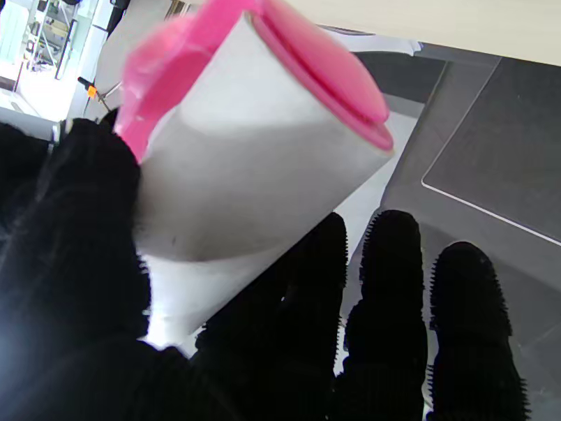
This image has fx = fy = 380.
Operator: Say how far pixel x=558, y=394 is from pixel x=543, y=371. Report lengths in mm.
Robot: 22 mm
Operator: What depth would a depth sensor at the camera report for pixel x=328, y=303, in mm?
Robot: 123 mm
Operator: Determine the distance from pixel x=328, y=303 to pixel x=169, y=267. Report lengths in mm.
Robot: 52 mm
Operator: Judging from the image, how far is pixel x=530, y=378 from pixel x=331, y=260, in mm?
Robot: 368 mm
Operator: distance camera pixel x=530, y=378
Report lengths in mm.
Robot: 379 mm
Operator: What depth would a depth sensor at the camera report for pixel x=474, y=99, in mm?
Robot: 477 mm
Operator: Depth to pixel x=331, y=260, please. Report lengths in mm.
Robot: 128 mm
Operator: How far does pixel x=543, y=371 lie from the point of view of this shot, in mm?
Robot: 374 mm
